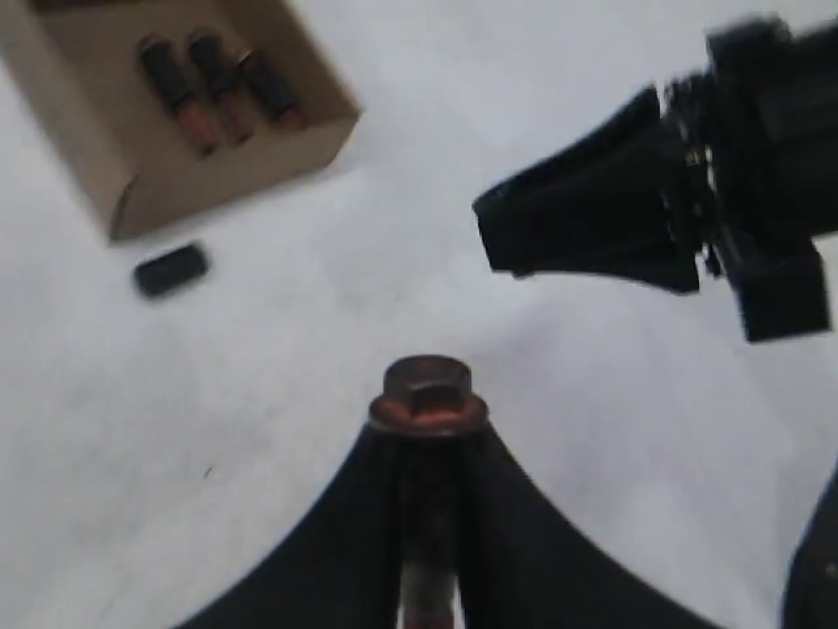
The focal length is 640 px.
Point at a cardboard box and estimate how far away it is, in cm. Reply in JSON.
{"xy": [149, 180], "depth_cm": 35.7}
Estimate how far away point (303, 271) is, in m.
0.446
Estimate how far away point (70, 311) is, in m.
0.345
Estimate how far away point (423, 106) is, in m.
0.644
